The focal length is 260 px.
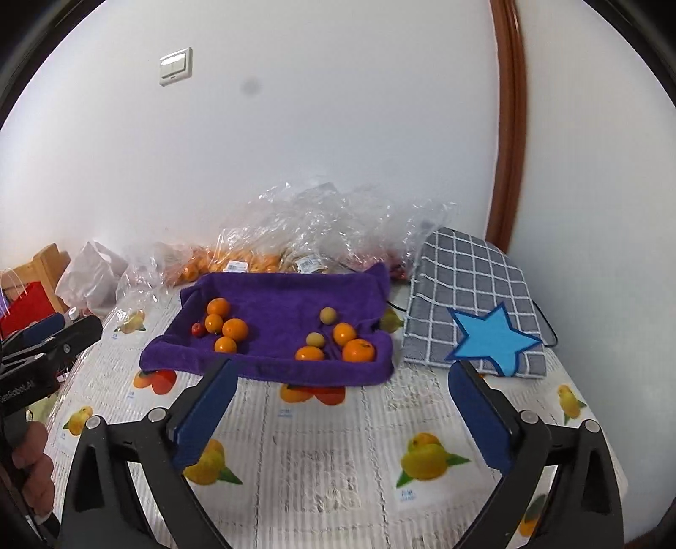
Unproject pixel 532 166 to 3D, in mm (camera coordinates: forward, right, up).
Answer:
(446, 448, 285)

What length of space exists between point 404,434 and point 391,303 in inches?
9.85

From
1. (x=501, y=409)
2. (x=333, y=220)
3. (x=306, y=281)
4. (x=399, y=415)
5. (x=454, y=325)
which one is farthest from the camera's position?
(x=333, y=220)

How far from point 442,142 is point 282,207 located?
40.4 cm

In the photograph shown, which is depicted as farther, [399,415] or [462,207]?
[462,207]

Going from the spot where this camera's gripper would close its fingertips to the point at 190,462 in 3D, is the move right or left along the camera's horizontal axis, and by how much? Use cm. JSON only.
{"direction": "left", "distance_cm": 5.0}

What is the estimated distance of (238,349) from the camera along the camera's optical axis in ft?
1.180

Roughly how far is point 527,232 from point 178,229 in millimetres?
885

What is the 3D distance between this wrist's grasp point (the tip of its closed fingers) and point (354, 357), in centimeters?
19.8

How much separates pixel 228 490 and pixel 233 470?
2.6 cm

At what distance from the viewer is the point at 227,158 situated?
0.501 m

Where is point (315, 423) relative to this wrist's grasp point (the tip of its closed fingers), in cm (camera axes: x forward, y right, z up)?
(14.4, -3.3, -12.3)

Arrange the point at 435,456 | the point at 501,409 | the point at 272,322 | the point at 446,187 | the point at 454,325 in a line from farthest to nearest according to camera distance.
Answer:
the point at 446,187 → the point at 272,322 → the point at 454,325 → the point at 435,456 → the point at 501,409

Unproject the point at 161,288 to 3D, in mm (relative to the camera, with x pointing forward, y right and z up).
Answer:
(451, -382, -4)

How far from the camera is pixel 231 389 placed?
0.098m

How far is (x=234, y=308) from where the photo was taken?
440mm

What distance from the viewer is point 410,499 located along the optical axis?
0.188 metres

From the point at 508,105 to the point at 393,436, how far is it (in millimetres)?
718

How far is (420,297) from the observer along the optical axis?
16.17 inches

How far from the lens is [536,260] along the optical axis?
1.598 ft

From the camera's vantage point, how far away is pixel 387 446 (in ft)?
0.810

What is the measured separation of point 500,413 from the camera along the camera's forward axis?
66 mm

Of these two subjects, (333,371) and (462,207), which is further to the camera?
(462,207)

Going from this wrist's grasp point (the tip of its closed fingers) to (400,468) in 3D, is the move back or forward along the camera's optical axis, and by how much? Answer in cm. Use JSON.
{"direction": "forward", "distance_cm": 9.1}

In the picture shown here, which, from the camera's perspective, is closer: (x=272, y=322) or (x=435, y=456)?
(x=435, y=456)

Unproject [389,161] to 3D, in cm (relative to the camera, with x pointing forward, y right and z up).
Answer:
(53.7, 10.5, 28.6)

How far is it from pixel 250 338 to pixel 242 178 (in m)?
0.371
